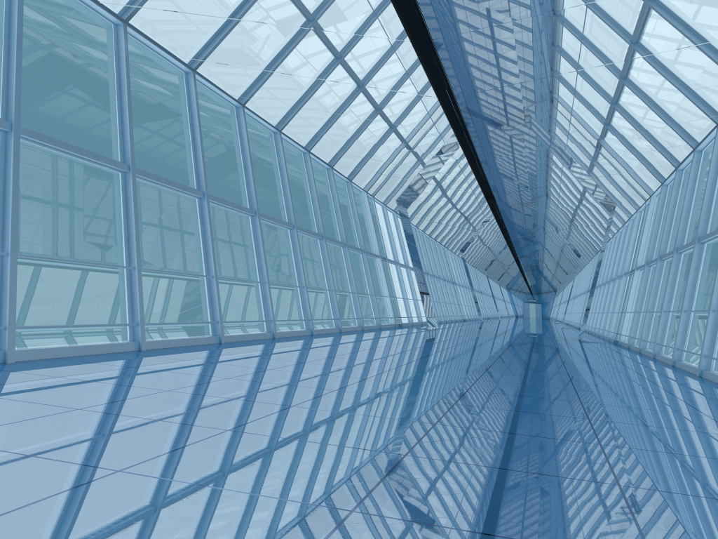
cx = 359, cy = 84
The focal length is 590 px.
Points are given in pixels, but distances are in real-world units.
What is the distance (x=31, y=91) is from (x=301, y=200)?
27295mm

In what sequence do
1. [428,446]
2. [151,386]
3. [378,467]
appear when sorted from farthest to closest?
1. [151,386]
2. [428,446]
3. [378,467]

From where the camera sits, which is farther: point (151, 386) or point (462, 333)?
point (462, 333)

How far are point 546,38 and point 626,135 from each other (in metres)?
5.71

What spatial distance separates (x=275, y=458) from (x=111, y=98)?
4719cm

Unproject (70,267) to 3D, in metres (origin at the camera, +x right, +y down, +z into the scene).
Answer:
(-19.87, 12.57, 40.88)

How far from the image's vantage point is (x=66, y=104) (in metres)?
46.9

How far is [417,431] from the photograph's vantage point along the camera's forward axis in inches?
143

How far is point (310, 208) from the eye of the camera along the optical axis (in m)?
34.5

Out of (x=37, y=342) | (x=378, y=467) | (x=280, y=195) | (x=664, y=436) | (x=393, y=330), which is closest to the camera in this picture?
(x=378, y=467)

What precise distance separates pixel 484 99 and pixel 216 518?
286 inches

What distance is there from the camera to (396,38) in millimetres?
6868

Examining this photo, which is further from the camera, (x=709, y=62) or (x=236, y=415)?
(x=709, y=62)

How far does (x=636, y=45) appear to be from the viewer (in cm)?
762

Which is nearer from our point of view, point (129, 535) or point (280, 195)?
point (129, 535)

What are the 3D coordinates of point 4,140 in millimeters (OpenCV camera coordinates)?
(-3725, 585, 6238)

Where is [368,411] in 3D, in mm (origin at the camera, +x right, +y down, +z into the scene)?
(67, 2301, 4178)

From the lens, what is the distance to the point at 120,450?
9.05ft

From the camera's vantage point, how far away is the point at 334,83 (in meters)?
9.26

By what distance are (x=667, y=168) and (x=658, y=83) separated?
729 centimetres

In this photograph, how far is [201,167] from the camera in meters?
10.1

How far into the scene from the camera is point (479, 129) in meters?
10.1

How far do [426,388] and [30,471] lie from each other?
3.95 meters
